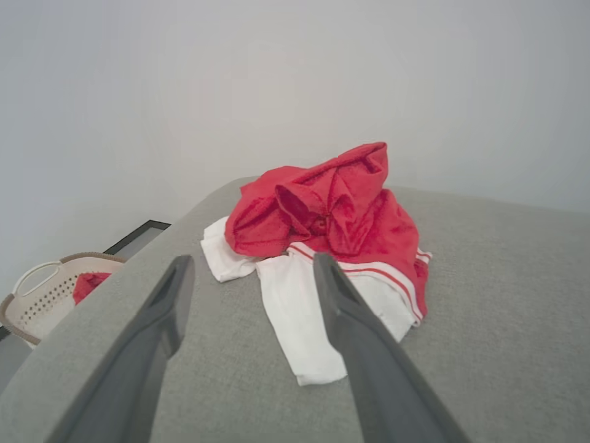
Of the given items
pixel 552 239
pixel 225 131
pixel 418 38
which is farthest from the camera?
pixel 225 131

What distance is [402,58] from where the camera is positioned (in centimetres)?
60.9

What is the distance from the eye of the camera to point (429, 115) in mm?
653

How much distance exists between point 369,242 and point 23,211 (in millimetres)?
816

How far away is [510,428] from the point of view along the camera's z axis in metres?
0.20

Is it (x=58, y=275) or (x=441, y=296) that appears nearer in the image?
(x=441, y=296)

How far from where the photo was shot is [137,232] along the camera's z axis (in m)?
1.06

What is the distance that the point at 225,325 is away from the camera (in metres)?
0.27

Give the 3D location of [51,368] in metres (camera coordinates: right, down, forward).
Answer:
(-0.219, 0.135, 0.245)

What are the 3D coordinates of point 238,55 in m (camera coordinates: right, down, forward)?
(-0.130, -0.386, 0.673)

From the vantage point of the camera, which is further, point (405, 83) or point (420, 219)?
point (405, 83)

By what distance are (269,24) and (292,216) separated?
1.710ft

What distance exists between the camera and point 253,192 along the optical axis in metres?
0.34

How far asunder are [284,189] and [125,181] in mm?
860

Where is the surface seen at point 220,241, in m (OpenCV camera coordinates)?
(-0.082, 0.022, 0.328)

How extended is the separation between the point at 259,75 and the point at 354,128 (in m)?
0.25

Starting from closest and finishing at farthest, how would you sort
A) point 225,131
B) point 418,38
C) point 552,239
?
point 552,239 < point 418,38 < point 225,131

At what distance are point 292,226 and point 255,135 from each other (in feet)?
1.66

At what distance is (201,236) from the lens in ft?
1.27

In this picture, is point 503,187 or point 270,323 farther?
point 503,187

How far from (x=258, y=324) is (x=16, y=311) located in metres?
0.66

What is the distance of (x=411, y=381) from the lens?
6.3cm

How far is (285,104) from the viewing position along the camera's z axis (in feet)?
2.33
